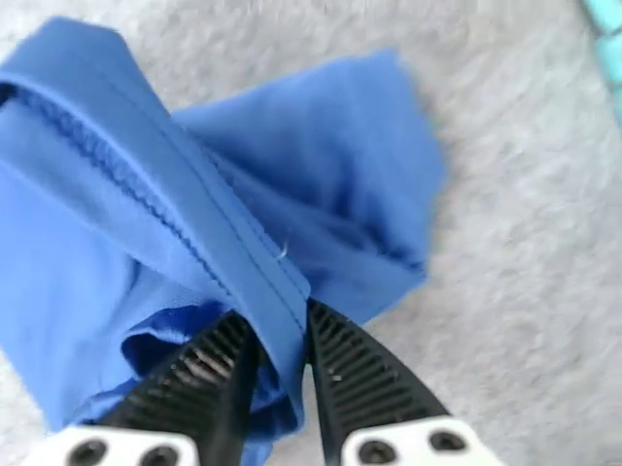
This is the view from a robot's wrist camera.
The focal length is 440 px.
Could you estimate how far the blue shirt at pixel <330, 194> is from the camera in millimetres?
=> ~181 millimetres
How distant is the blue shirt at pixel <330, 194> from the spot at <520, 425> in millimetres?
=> ~144 millimetres
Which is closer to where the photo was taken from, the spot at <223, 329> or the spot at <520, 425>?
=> the spot at <223, 329>
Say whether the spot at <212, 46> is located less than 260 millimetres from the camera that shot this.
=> yes
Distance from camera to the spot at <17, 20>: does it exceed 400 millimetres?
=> no
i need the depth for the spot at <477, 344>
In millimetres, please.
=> ~201 millimetres
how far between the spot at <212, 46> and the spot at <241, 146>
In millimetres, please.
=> ~41 millimetres
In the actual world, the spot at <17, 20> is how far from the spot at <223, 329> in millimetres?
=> ~150 millimetres
